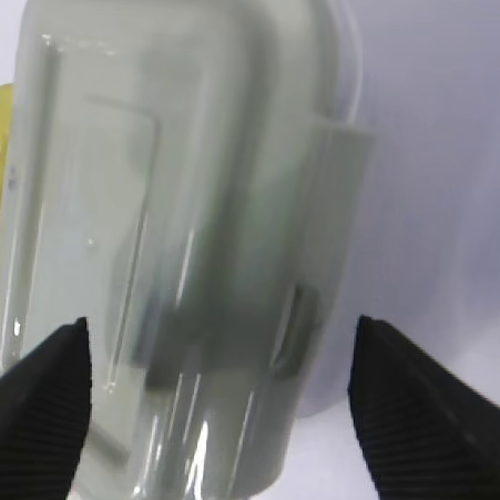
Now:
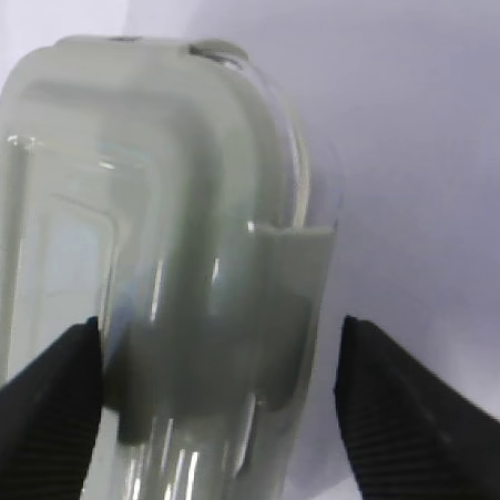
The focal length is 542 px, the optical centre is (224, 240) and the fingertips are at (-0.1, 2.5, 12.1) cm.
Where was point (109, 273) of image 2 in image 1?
[148, 180]
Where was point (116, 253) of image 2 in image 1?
[157, 157]
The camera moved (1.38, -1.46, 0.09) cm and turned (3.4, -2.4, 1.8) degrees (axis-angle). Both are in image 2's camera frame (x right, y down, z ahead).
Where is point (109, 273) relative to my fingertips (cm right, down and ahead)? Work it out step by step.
Match in image 1: (148, 180)
Lens distortion: small
Corrected for the turn = (148, 180) rotated by (-3.4, 2.4, -1.8) degrees = (170, 215)
Shift in x = 170 - 109 = 61 px
Pixels from centre = 170 - 224 = -54 px
Depth = (focal length * move right - pixels from centre * move ahead) / shift = (542 * 1.38 - (-54) * 0.09) / 61 = (747.96 - (-4.86)) / 61 = 752.82 / 61 = 12.3 cm
Right of the camera = (x - centre x) * depth / focal length = (109 - 224) * 12.3 / 542 = -2.6 cm
Down from the camera = (y - centre y) * depth / focal length = (273 - 240) * 12.3 / 542 = 0.7 cm
From the fingertips = (right, down, depth) - fingertips = (-2.6, 0.7, 12.3) - (-0.1, 2.5, 12.1) = (-2.5, -1.8, 0.2) cm
If I closed now, would that point be between the fingertips? maybe
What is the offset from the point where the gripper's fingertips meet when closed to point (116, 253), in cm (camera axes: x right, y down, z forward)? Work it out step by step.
Match in image 1: (157, 157)
Lens distortion: small
Corrected for the turn = (157, 157) rotated by (-3.4, 2.4, -1.8) degrees = (178, 192)
Shift in x = 178 - 116 = 62 px
Pixels from centre = 178 - 224 = -46 px
Depth = (focal length * move right - pixels from centre * move ahead) / shift = (542 * 1.38 - (-46) * 0.09) / 62 = (747.96 - (-4.14)) / 62 = 752.1 / 62 = 12.1 cm
Right of the camera = (x - centre x) * depth / focal length = (116 - 224) * 12.1 / 542 = -2.4 cm
Down from the camera = (y - centre y) * depth / focal length = (253 - 240) * 12.1 / 542 = 0.3 cm
From the fingertips = (right, down, depth) - fingertips = (-2.4, 0.3, 12.1) - (-0.1, 2.5, 12.1) = (-2.3, -2.2, 0.0) cm
If I closed now, would that point be between the fingertips? no
